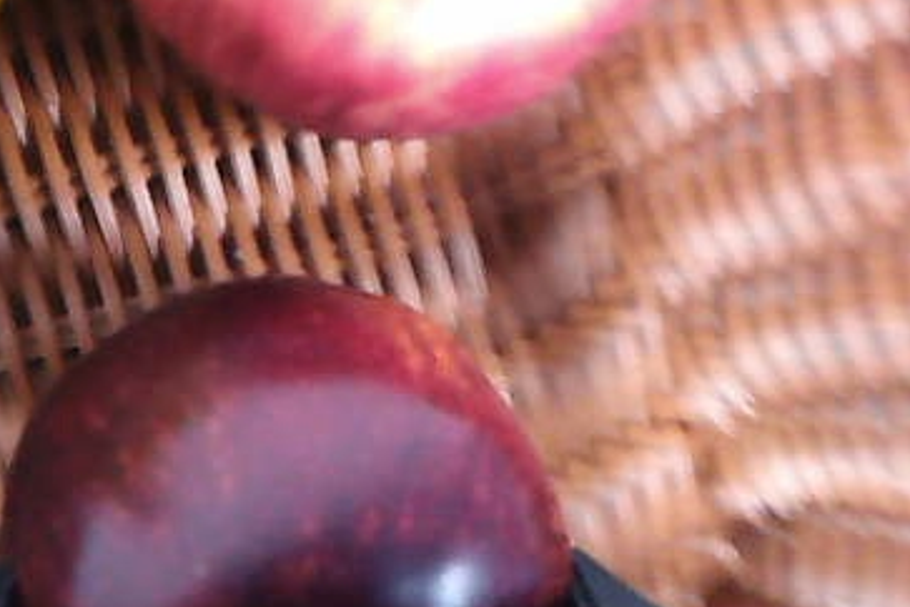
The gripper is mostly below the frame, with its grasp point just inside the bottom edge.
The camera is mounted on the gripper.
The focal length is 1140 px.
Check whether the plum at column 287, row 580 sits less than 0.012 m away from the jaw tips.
no
